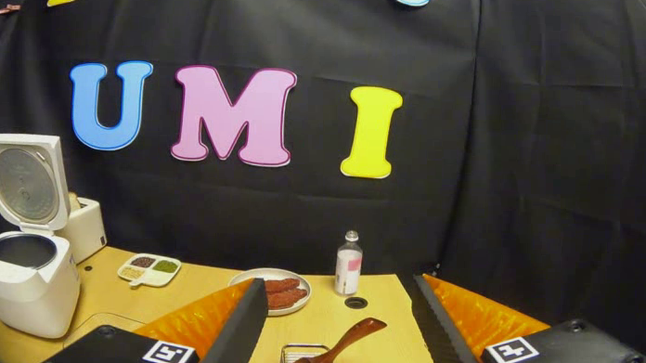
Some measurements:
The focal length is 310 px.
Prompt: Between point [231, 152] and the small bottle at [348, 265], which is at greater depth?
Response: Point [231, 152].

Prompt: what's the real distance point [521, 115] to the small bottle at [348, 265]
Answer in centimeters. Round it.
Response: 69 centimetres.

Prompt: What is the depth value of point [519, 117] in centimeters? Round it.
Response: 74 centimetres.

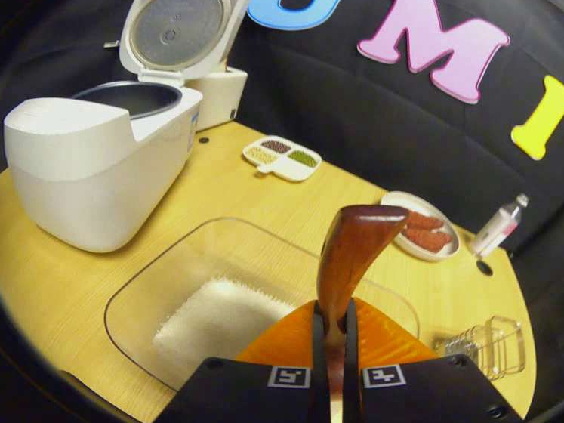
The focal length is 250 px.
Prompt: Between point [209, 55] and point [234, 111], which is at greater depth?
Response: Point [234, 111].

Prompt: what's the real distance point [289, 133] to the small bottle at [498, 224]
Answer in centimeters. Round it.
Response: 63 centimetres.

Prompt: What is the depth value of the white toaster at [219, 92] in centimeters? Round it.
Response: 49 centimetres.

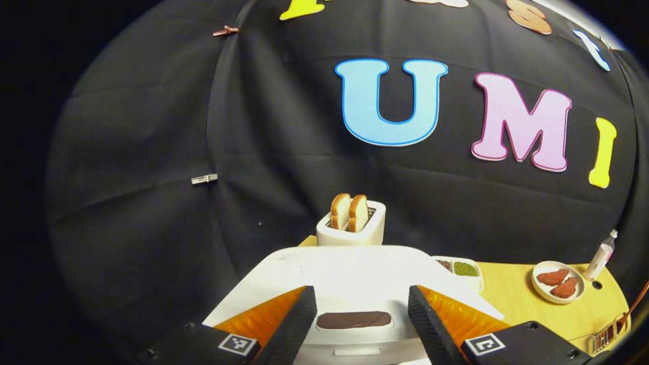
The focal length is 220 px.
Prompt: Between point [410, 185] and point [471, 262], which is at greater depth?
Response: Point [410, 185].

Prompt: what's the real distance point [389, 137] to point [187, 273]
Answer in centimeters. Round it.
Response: 95 centimetres.

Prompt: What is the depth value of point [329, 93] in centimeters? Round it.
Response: 63 centimetres.

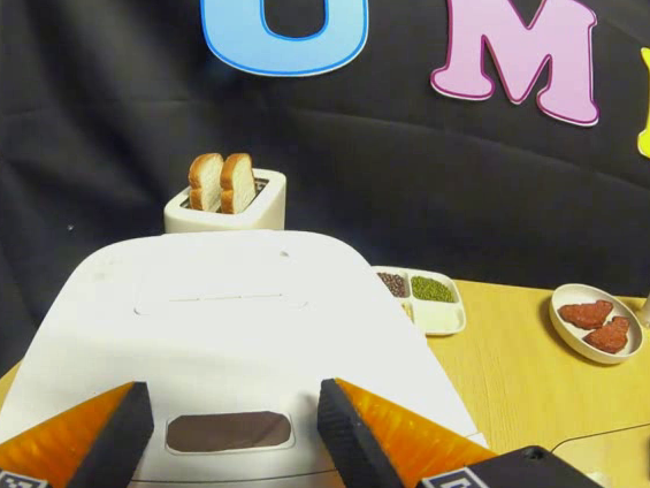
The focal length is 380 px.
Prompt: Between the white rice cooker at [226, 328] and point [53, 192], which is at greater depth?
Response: Point [53, 192].

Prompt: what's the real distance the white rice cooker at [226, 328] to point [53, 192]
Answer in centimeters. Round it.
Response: 72 centimetres.

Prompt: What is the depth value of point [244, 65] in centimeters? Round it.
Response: 55 centimetres.

